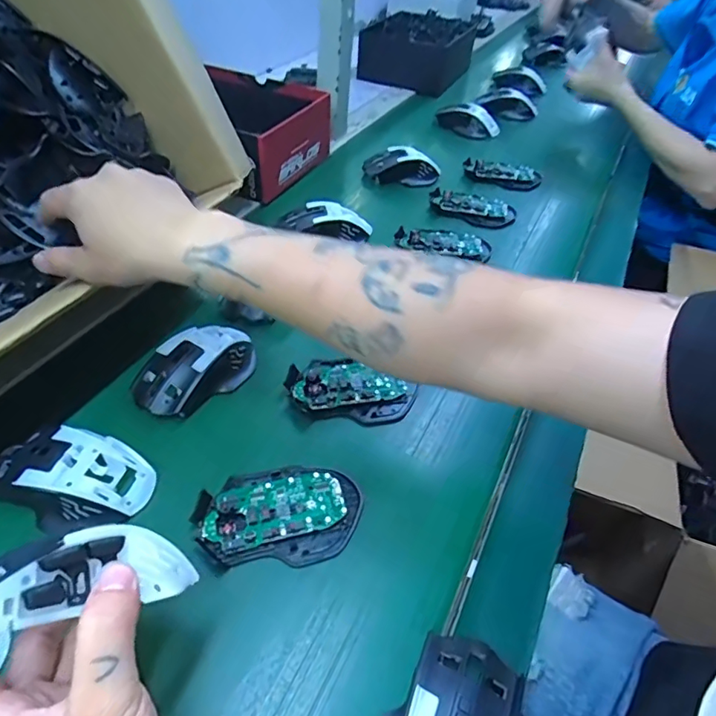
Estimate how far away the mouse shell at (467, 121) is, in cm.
88.8
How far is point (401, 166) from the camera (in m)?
0.732
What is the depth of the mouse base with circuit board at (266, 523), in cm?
37.4
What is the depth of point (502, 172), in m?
0.775
